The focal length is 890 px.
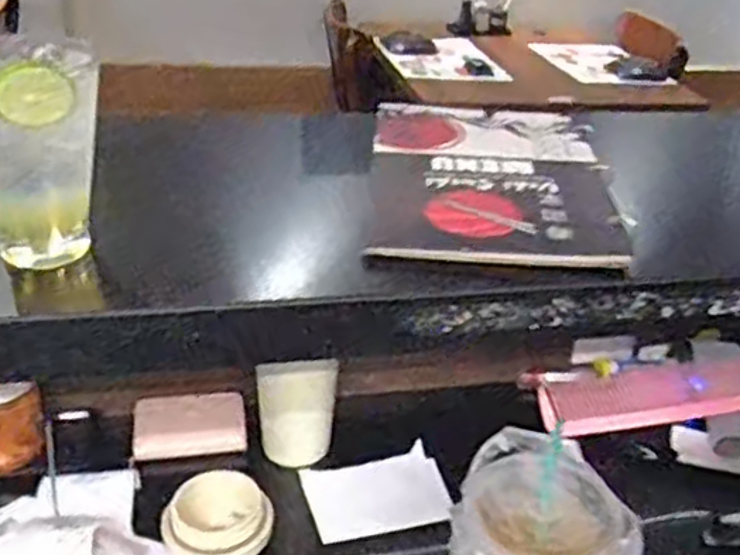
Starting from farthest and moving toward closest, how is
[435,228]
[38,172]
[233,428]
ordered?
[233,428] → [435,228] → [38,172]

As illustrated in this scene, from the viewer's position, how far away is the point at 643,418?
0.94 m

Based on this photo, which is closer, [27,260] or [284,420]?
[27,260]

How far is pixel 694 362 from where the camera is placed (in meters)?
1.01

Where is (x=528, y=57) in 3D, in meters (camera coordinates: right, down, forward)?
(0.466, -0.644, 2.561)

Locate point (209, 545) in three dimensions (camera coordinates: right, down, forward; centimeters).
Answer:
(-13.5, 22.8, 77.1)

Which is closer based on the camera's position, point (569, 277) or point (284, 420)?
point (569, 277)

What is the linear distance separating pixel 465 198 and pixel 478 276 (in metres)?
0.09

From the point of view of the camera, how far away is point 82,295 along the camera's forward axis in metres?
0.61

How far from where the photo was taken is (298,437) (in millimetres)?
881

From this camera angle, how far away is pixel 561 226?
655 millimetres

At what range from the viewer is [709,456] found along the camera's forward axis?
934 millimetres

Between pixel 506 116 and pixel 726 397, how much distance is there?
395 millimetres

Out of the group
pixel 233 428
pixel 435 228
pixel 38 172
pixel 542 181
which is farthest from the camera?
pixel 233 428

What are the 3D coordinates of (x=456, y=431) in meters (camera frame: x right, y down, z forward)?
(0.091, 0.161, 0.923)

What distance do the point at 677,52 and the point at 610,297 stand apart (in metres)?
2.14

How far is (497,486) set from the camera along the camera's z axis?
2.164 feet

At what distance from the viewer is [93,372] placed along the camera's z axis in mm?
938

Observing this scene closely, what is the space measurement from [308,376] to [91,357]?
0.23 metres

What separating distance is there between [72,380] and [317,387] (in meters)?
0.25

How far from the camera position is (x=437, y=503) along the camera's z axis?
848 millimetres

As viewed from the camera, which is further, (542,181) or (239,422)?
(239,422)

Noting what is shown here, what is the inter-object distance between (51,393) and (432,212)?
479 mm
